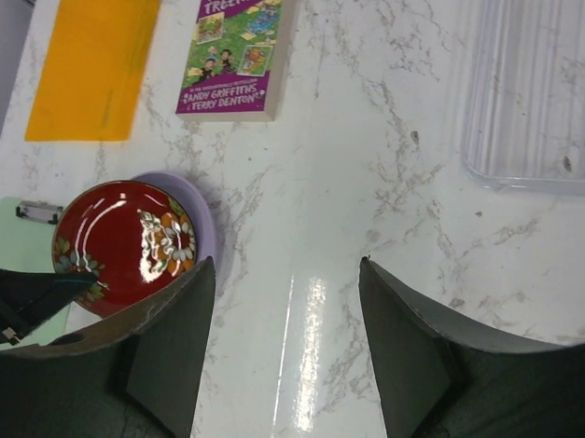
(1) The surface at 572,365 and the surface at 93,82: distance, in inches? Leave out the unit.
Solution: 25.5
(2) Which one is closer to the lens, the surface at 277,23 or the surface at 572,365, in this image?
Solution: surface at 572,365
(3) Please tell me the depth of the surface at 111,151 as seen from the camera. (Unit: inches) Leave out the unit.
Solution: 20.5
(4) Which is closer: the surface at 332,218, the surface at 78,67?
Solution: surface at 332,218
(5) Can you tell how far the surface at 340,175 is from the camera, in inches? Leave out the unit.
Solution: 15.1
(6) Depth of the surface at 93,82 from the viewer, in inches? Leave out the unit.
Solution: 21.6
